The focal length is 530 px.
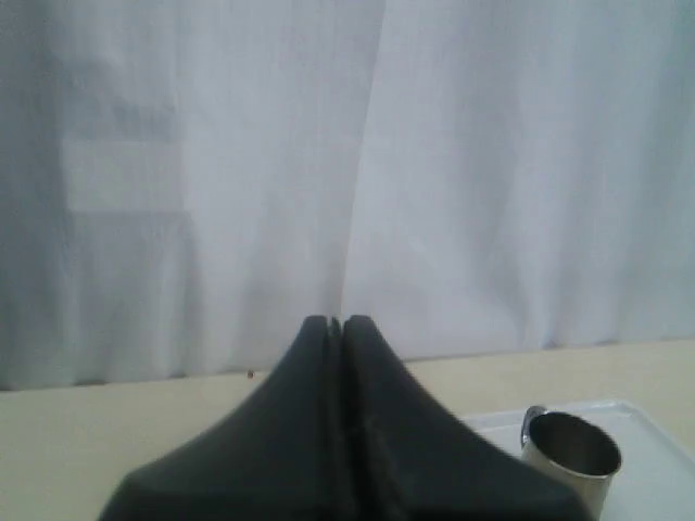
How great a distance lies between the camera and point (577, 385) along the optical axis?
68.5cm

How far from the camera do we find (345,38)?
54.0cm

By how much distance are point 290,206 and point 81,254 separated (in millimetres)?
227

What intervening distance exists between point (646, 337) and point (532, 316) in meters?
0.200

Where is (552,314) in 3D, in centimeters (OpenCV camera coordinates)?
(28.8, 10.9, 74.9)

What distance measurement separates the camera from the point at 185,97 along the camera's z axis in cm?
53.3

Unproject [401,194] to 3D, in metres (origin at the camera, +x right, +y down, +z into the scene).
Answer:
(0.065, -0.049, 0.628)

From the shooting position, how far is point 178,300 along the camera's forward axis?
61.9cm

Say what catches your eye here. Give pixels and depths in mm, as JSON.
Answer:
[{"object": "tray", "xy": [651, 469], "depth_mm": 559}]

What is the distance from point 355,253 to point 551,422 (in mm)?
275

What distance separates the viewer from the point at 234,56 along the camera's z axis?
1.727 ft

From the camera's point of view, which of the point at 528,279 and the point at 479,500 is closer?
the point at 479,500

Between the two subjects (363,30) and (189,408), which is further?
(189,408)

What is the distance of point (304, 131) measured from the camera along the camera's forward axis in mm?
572

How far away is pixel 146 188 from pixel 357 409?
528 millimetres

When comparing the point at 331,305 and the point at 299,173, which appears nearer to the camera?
the point at 299,173

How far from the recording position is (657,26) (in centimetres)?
61.0

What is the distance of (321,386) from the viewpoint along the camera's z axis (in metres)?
0.084
